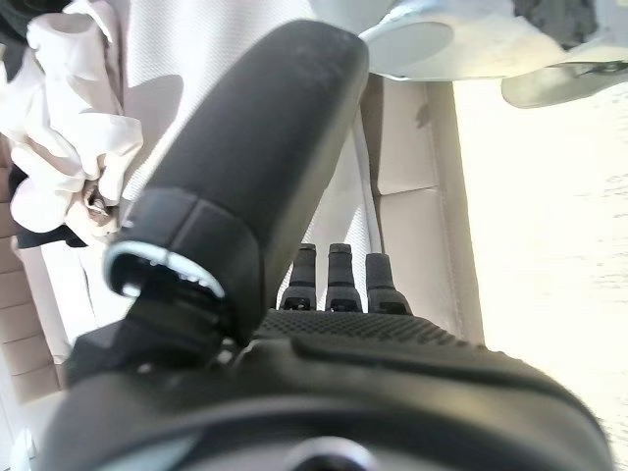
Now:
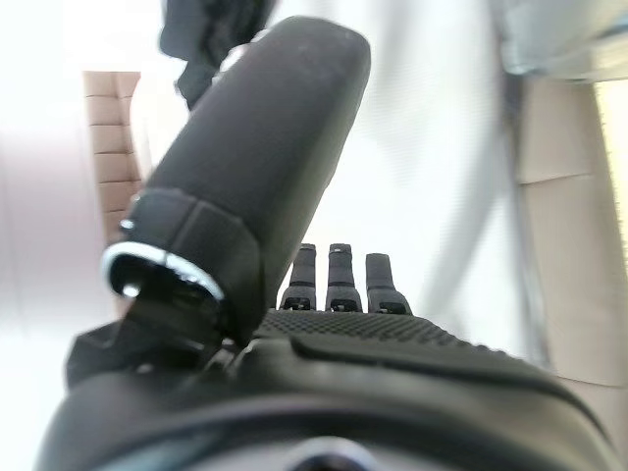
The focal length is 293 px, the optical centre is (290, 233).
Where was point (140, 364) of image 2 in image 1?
on the gripper
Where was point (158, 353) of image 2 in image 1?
on the gripper
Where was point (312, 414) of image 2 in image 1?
on the gripper
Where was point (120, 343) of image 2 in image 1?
on the gripper
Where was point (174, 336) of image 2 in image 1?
on the gripper
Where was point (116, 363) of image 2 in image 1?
on the gripper
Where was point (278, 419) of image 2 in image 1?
on the gripper
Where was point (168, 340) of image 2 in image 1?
on the gripper
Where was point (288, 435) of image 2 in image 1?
on the gripper
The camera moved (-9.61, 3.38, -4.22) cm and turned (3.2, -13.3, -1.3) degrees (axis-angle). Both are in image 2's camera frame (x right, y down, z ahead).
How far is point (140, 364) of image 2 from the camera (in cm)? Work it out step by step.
In image 1: it moves with the camera, so can't triangulate
Depth by eye ≈ 4.7 cm
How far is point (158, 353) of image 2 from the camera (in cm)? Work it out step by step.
In image 1: it moves with the camera, so can't triangulate
Depth by eye ≈ 4.7 cm
